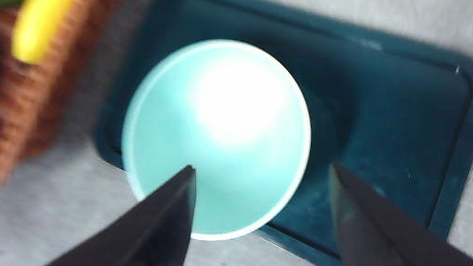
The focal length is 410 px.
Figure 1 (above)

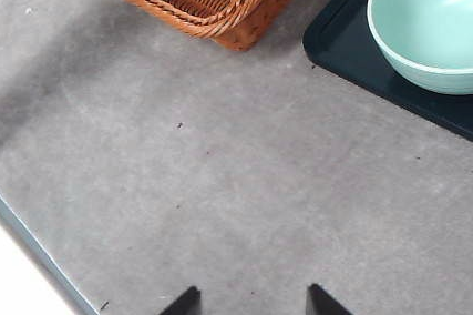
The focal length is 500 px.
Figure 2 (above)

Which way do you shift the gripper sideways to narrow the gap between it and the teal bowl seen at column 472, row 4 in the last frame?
Right
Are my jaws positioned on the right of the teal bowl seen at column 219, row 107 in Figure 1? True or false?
True
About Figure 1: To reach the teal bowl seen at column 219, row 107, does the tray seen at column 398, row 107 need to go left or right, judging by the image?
Left
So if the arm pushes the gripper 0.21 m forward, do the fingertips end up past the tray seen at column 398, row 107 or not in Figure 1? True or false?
True
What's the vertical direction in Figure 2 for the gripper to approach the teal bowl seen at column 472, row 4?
Up
